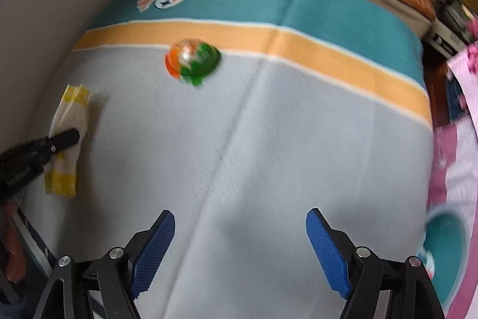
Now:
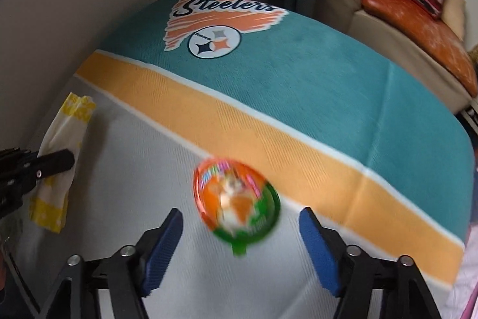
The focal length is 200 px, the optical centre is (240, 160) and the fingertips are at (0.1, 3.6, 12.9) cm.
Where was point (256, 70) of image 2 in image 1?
[201, 3]
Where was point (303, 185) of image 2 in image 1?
[235, 41]
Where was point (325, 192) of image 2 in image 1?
[250, 41]
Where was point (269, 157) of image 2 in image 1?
[211, 36]
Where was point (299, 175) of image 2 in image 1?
[231, 38]
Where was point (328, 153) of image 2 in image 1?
[249, 25]
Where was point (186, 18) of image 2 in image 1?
out of view
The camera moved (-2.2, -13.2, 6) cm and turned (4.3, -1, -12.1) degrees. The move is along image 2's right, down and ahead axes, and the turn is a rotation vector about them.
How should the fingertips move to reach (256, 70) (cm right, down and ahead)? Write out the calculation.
Match in image 1: (201, 3)
Lens distortion: too large to triangulate
Depth ~ 17.9 cm
Right of the camera ~ 1.6 cm
Down from the camera ~ -8.6 cm
Offset = (right, down, depth) - fingertips = (1.6, -8.6, 17.9) - (0.1, 3.6, 12.9) = (1.5, -12.2, 5.0) cm
Between the fingers? no
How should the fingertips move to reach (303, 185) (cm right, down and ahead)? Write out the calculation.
Match in image 1: (235, 41)
Lens distortion: too large to triangulate
Depth ~ 14.1 cm
Right of the camera ~ 4.6 cm
Down from the camera ~ 1.9 cm
Offset = (right, down, depth) - fingertips = (4.6, 1.9, 14.1) - (0.1, 3.6, 12.9) = (4.5, -1.7, 1.2) cm
Between the fingers? no
